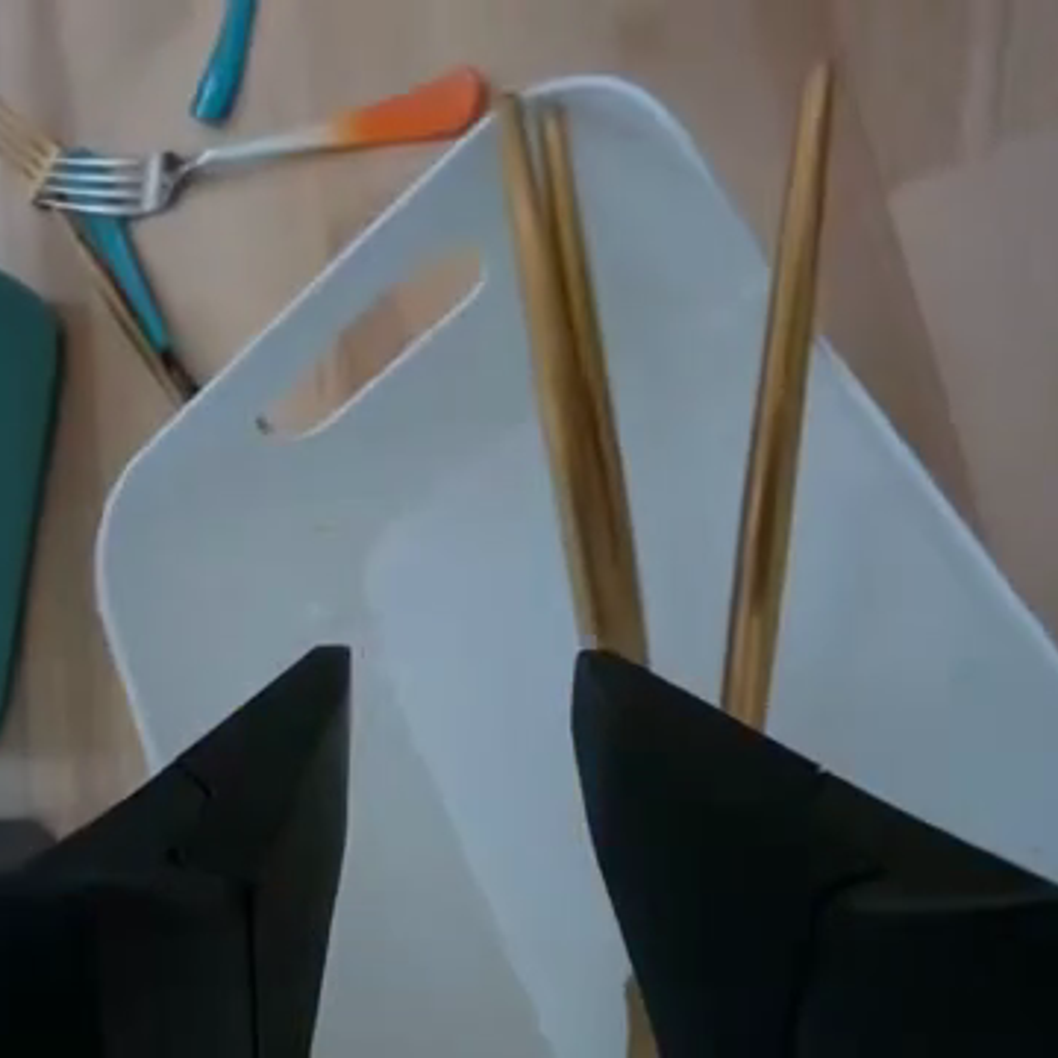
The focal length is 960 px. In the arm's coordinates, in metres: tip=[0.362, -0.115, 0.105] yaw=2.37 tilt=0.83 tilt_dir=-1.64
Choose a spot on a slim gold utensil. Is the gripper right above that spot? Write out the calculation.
Slim gold utensil: at (800, 233)
Going straight down, the gripper lands at: (751, 738)
Offset right in the image ≈ 0.033 m
Offset up in the image ≈ 0.068 m
Image right, in the arm's axes = (cos(yaw), sin(yaw)) = (cos(2.37), sin(2.37)) = (-0.717, 0.697)
Image up, in the arm's axes = (-sin(yaw), cos(yaw)) = (-0.697, -0.717)
Move = offset right * image right + offset up * image up = 0.033 * (-0.717, 0.697) + 0.068 * (-0.697, -0.717) = (-0.071, -0.026) m
Target = tip + move = (0.362, -0.115) + (-0.071, -0.026) = (0.291, -0.141) m
Length of the move = sqrt((-0.071)^2 + (-0.026)^2) = 0.076 m
Lined up (within 0.02 m)? 0.076 >= 0.02, so no
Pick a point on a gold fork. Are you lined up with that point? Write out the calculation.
Gold fork: at (27, 151)
Going straight down, the gripper lands at: (751, 738)
Offset right in the image ≈ -0.256 m
Offset up in the image ≈ 0.239 m
Image right, in the arm's axes = (cos(yaw), sin(yaw)) = (cos(2.37), sin(2.37)) = (-0.717, 0.697)
Image up, in the arm's axes = (-sin(yaw), cos(yaw)) = (-0.697, -0.717)
Move = offset right * image right + offset up * image up = -0.256 * (-0.717, 0.697) + 0.239 * (-0.697, -0.717) = (0.017, -0.350) m
Target = tip + move = (0.362, -0.115) + (0.017, -0.350) = (0.379, -0.465) m
Length of the move = sqrt(0.017^2 + (-0.350)^2) = 0.350 m
Lined up (within 0.02 m)? 0.350 >= 0.02, so no
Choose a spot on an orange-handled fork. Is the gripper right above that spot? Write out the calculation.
Orange-handled fork: at (95, 186)
Going straight down, the gripper lands at: (751, 738)
Offset right in the image ≈ -0.212 m
Offset up in the image ≈ 0.207 m
Image right, in the arm's axes = (cos(yaw), sin(yaw)) = (cos(2.37), sin(2.37)) = (-0.717, 0.697)
Image up, in the arm's axes = (-sin(yaw), cos(yaw)) = (-0.697, -0.717)
Move = offset right * image right + offset up * image up = -0.212 * (-0.717, 0.697) + 0.207 * (-0.697, -0.717) = (0.008, -0.296) m
Target = tip + move = (0.362, -0.115) + (0.008, -0.296) = (0.370, -0.411) m
Length of the move = sqrt(0.008^2 + (-0.296)^2) = 0.296 m
Lined up (within 0.02 m)? 0.296 >= 0.02, so no
